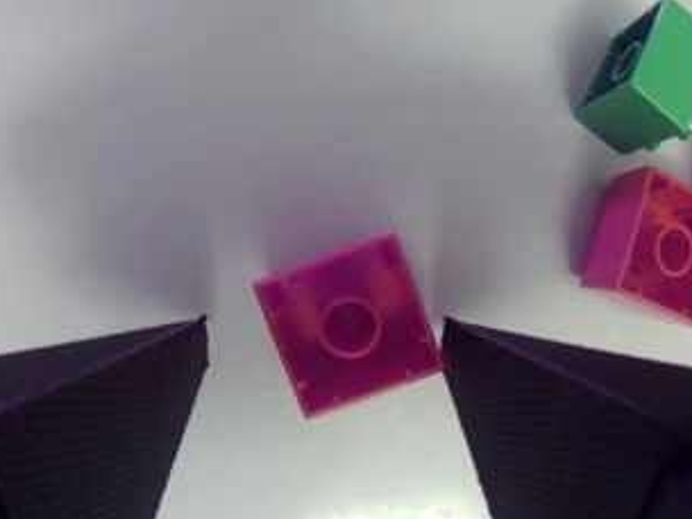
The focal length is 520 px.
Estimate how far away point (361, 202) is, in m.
0.129
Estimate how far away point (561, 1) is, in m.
0.135
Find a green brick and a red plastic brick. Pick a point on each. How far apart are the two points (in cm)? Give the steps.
Green brick: pixel (656, 69), depth: about 10.0 cm
Red plastic brick: pixel (339, 304), depth: about 10.7 cm
Offset in the image plane: about 9.1 cm
Depth offset = 10.7 - 10.0 = 0.7 cm
Straight-line distance = sqrt(offset in the image plane^2 + depth offset^2) = sqrt(9.1^2 + 0.7^2) = 9.1 cm
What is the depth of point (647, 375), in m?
0.057
